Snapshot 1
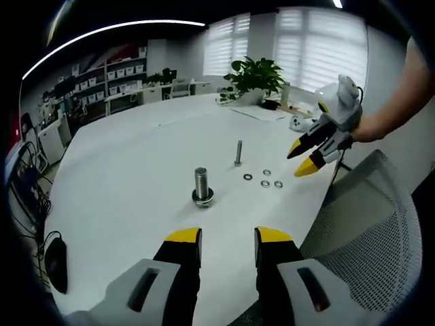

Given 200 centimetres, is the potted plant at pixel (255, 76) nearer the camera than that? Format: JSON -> {"value": true}
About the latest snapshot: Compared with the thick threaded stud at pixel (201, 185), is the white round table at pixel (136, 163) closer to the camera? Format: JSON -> {"value": false}
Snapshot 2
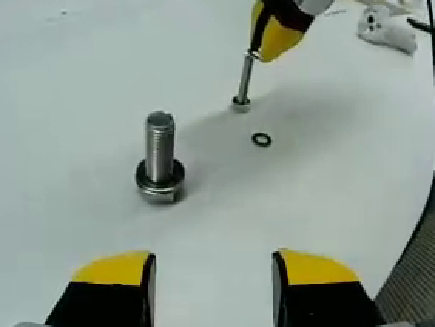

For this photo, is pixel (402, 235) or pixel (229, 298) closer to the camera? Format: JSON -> {"value": "pixel (229, 298)"}
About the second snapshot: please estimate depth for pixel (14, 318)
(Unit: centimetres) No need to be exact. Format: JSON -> {"value_cm": 15}
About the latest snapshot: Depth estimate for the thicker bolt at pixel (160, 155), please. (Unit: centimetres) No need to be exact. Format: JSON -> {"value_cm": 21}
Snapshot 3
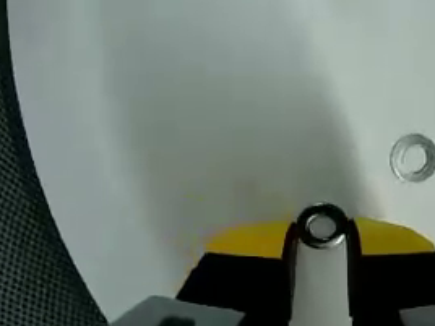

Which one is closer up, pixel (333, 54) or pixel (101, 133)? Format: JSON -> {"value": "pixel (333, 54)"}
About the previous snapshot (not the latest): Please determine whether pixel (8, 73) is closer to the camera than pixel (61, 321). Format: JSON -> {"value": false}
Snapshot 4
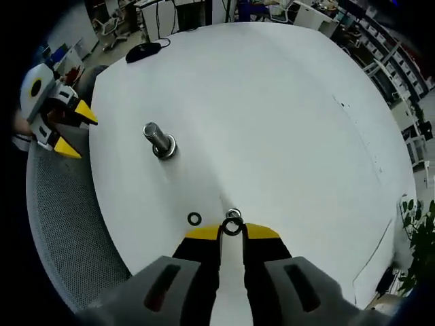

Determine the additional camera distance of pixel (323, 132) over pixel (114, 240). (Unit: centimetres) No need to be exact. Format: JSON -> {"value_cm": 7}
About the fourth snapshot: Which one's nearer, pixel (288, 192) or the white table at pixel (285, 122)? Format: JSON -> {"value": "pixel (288, 192)"}
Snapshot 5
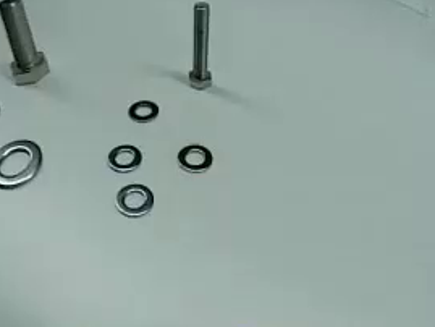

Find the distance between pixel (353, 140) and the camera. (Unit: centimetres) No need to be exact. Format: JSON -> {"value_cm": 22}
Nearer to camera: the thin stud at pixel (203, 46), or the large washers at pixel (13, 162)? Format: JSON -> {"value": "large washers"}
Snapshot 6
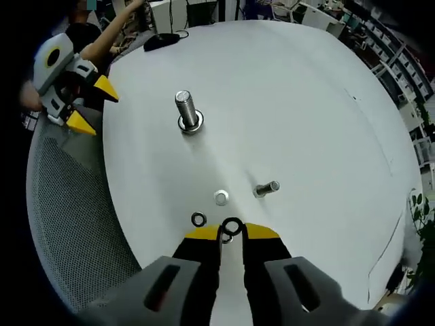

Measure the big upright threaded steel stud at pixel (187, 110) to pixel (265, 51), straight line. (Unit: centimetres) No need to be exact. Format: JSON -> {"value_cm": 29}
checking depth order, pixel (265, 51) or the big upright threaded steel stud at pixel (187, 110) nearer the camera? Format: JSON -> {"value": "big upright threaded steel stud at pixel (187, 110)"}
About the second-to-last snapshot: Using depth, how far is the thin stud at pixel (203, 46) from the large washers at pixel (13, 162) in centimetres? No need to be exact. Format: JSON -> {"value_cm": 14}
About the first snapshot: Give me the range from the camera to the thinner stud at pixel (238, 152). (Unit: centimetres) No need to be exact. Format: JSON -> {"value_cm": 32}
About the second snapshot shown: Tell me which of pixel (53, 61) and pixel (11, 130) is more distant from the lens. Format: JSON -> {"value": "pixel (53, 61)"}
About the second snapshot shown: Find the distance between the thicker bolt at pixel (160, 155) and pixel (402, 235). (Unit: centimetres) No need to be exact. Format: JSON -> {"value_cm": 21}
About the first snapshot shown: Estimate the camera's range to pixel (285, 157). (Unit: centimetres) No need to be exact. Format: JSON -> {"value_cm": 38}
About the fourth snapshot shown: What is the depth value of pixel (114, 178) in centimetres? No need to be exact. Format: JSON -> {"value_cm": 19}
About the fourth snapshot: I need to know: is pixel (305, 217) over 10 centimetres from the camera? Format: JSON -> {"value": true}
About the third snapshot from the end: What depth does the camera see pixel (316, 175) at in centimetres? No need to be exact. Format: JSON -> {"value_cm": 21}
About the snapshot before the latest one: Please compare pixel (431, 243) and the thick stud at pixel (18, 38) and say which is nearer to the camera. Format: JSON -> {"value": "pixel (431, 243)"}
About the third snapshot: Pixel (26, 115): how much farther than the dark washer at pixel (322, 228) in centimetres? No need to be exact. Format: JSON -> {"value_cm": 3}
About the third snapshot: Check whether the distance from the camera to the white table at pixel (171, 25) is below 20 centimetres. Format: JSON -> {"value": true}
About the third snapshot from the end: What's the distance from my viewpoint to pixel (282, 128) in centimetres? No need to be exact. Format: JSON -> {"value_cm": 23}
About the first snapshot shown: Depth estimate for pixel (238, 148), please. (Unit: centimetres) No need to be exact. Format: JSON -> {"value_cm": 31}
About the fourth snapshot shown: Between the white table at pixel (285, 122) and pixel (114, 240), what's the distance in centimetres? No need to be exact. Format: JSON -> {"value_cm": 37}
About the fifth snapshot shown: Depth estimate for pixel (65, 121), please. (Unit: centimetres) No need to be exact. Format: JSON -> {"value_cm": 21}
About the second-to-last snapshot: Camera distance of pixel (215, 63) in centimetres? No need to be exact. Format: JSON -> {"value_cm": 26}
